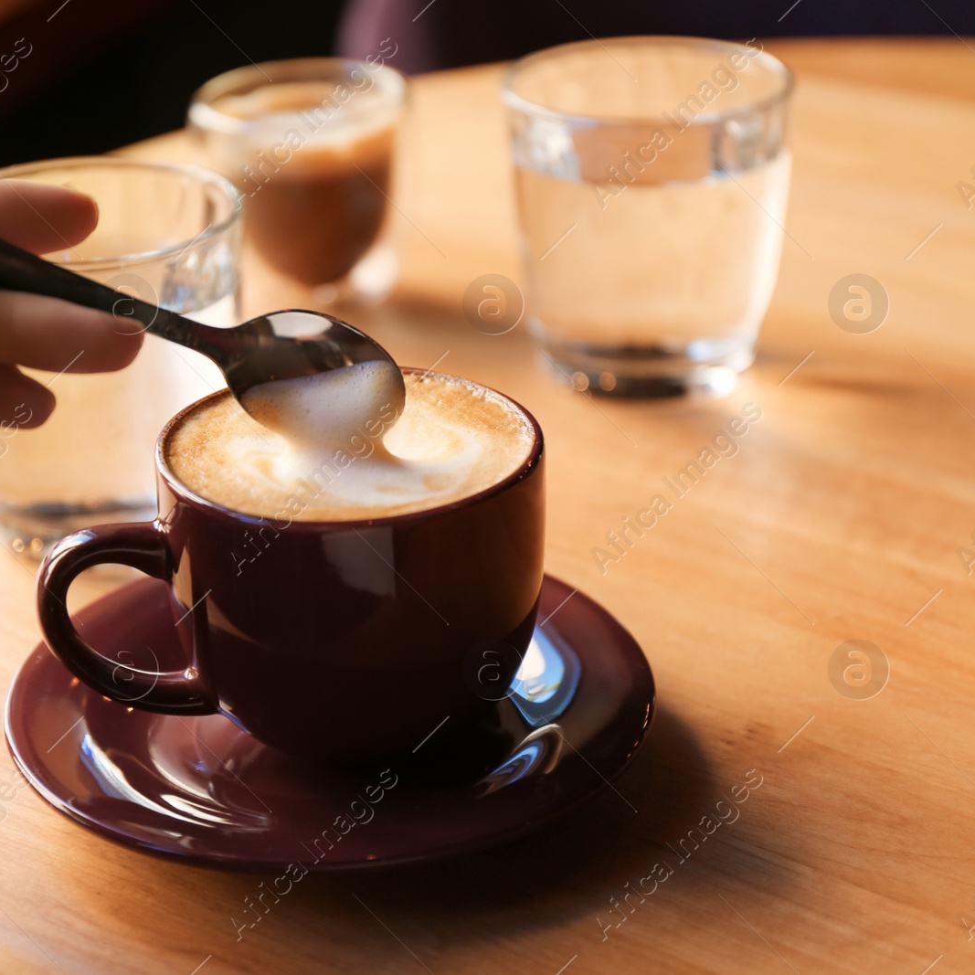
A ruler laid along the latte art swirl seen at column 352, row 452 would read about 0.083 meters.
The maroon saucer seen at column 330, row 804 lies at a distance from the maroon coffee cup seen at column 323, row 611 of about 0.043 meters.
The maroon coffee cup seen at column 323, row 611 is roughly 0.107 meters across.
